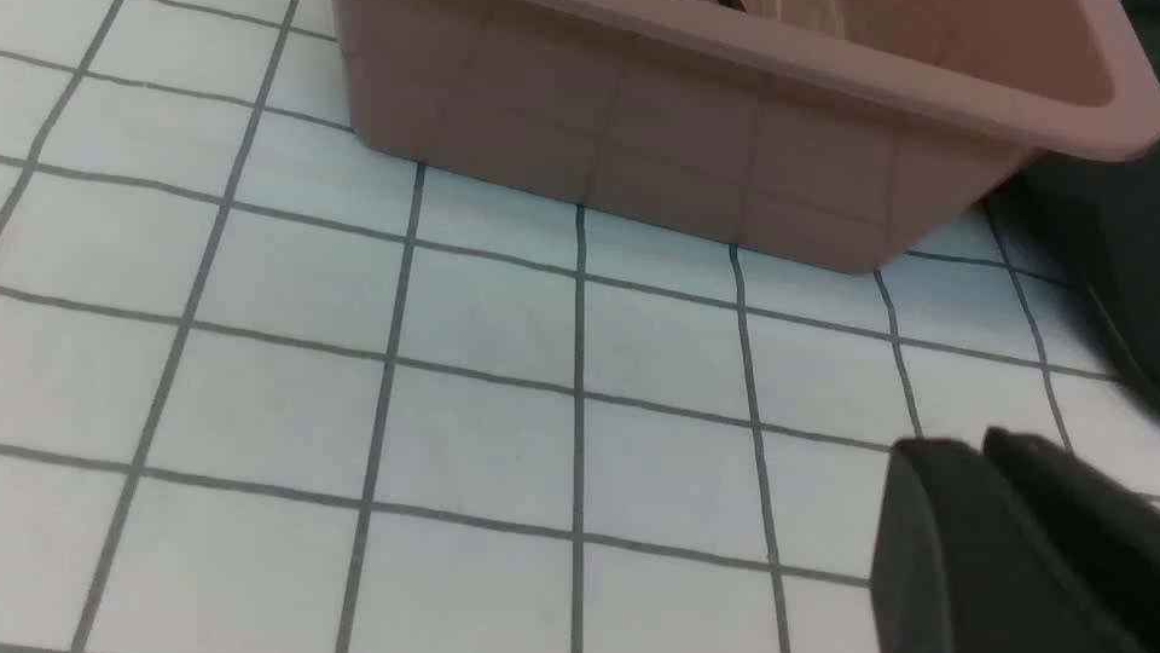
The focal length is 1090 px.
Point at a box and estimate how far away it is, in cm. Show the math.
Position in the image: (689, 113)
Edge pixels: (338, 35), (1135, 35)
Size in the image = 1135 − 338 = 797 px
Real size ≈ 20.7 cm
Depth = focal length × real size ÷ size in the image = 1090 × 20.7 ÷ 797 = 28.3 cm
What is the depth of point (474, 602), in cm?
22.8
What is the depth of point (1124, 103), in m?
0.264
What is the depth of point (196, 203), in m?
0.282
